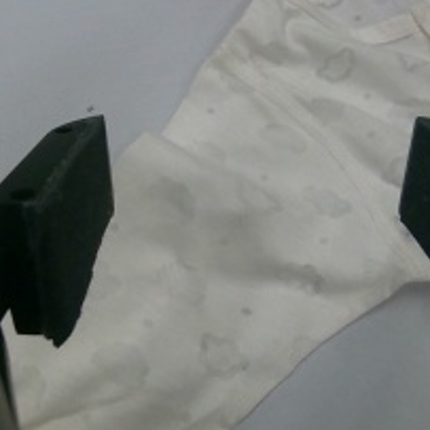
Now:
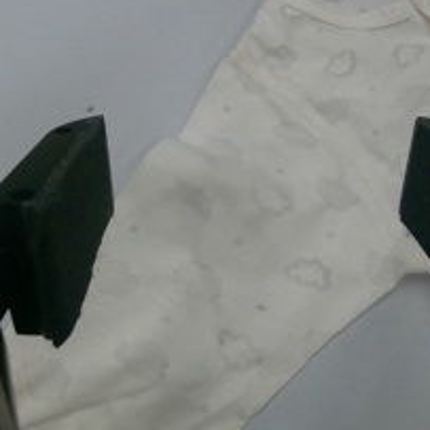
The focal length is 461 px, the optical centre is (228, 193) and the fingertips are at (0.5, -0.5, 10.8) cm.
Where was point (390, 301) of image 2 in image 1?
[386, 310]
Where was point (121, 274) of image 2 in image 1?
[101, 275]
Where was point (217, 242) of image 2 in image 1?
[201, 242]
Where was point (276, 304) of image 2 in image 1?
[262, 308]
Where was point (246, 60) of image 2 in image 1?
[232, 58]
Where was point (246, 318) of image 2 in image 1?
[231, 323]
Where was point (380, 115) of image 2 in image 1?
[375, 125]
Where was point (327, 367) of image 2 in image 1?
[315, 374]
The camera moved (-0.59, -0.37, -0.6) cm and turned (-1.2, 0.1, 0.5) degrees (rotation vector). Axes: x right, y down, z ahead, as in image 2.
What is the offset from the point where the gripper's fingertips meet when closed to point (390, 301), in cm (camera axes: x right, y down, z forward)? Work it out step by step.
Same point in image 1: (386, 310)
Lens distortion: small
With the camera's turn undone = (386, 310) rotated by (1.2, -0.1, -0.5) degrees = (385, 298)
Shift in x = 385 - 390 = -5 px, too small to triangulate
Depth by eye ≈ 19.0 cm
Right of the camera = (x - centre x) * depth / focal length = (390 - 228) * 19.0 / 461 = 6.7 cm
Down from the camera = (y - centre y) * depth / focal length = (301 - 193) * 19.0 / 461 = 4.5 cm
From the fingertips = (right, down, depth) - fingertips = (6.7, 4.5, 19.0) - (0.5, -0.5, 10.8) = (6.2, 5.0, 8.2) cm
Between the fingers? no
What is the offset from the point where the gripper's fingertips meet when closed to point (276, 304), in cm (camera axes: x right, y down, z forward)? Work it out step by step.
Same point in image 1: (262, 308)
Lens distortion: small
With the camera's turn undone = (262, 308) rotated by (1.2, -0.1, -0.5) degrees = (262, 297)
Shift in x = 262 - 276 = -14 px
Pixels from centre = 262 - 228 = 34 px
Depth = (focal length * move right - pixels from centre * move ahead) / shift = (461 * (-0.59) - 34 * (-0.6)) / (-14) = (-271.99 - (-20.4)) / (-14) = -251.59 / (-14) = 18.0 cm
Right of the camera = (x - centre x) * depth / focal length = (276 - 228) * 18.0 / 461 = 1.9 cm
Down from the camera = (y - centre y) * depth / focal length = (304 - 193) * 18.0 / 461 = 4.3 cm
From the fingertips = (right, down, depth) - fingertips = (1.9, 4.3, 18.0) - (0.5, -0.5, 10.8) = (1.4, 4.8, 7.2) cm
Between the fingers? no
